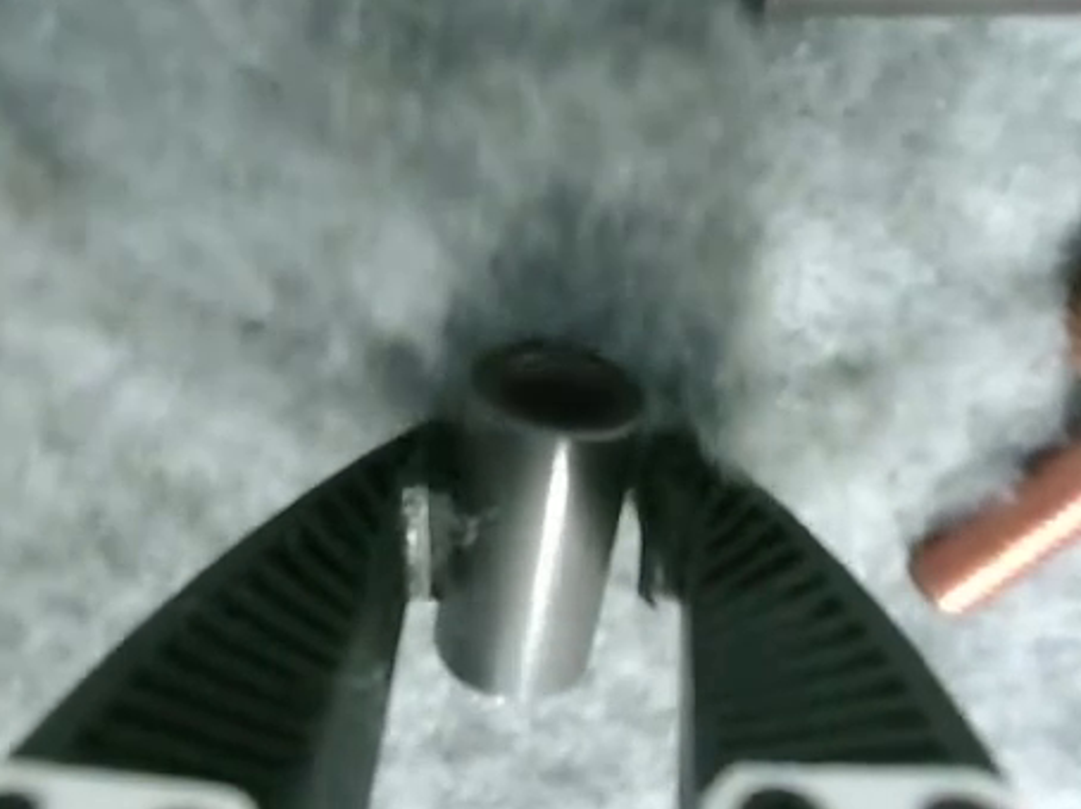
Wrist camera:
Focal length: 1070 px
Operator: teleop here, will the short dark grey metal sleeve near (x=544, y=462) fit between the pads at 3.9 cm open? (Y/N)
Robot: Y
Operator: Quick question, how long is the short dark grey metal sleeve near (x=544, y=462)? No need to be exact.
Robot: 4 cm
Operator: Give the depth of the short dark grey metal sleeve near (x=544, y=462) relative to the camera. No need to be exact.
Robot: 10 cm
